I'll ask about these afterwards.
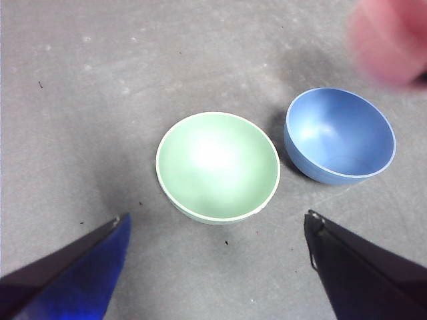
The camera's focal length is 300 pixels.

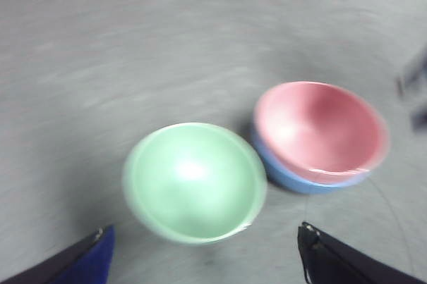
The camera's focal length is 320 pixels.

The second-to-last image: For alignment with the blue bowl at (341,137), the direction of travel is right.
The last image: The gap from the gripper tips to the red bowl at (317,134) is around 15.1 in.
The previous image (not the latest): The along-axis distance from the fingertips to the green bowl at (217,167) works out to 11.3 in.
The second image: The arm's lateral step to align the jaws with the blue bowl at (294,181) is 4.1 in to the right.
